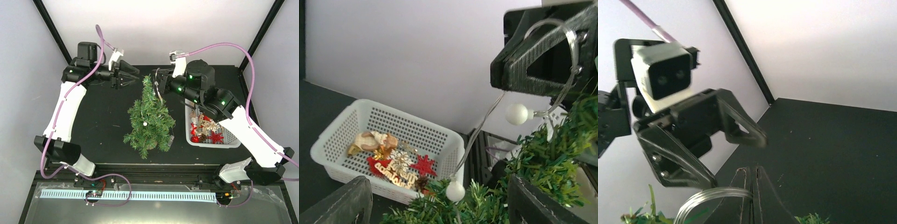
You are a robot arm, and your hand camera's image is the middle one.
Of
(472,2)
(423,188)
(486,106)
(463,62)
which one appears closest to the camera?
(423,188)

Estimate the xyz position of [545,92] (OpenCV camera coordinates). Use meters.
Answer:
(0.061, -0.012, 0.137)

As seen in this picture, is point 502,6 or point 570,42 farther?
point 502,6

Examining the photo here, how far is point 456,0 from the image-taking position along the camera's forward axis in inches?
26.05

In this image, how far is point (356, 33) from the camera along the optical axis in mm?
727

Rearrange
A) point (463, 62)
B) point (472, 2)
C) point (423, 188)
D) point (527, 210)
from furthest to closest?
1. point (463, 62)
2. point (472, 2)
3. point (423, 188)
4. point (527, 210)

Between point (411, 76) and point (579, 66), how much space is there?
0.703 m

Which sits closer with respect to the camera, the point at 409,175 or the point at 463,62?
the point at 409,175

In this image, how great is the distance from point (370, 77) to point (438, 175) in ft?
1.488

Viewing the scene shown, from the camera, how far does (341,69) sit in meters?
0.800

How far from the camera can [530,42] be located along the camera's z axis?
0.124m

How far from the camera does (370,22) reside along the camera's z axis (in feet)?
2.311

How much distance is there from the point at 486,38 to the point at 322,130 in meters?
0.591

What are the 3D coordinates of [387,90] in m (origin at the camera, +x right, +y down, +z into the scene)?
(-0.240, -0.085, 0.841)

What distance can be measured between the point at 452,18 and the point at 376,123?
41.3 cm

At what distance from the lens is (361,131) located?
65.3 centimetres

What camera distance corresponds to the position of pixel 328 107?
0.697 metres

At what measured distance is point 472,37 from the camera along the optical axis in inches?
28.30

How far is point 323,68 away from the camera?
801 millimetres

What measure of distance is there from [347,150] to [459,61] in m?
0.467

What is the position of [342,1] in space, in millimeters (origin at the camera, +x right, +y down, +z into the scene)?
(-341, -356, 673)

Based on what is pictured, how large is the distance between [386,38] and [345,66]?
202mm

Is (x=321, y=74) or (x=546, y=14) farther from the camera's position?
(x=321, y=74)
